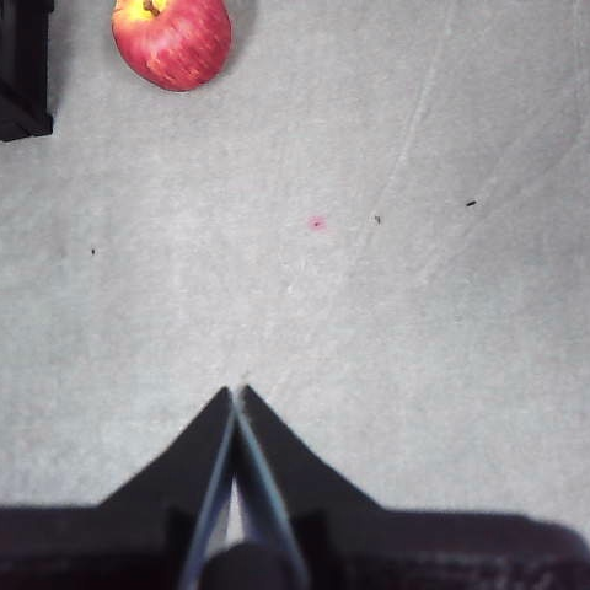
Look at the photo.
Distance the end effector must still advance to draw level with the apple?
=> About 26.1 cm, forward only.
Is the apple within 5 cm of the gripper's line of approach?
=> No.
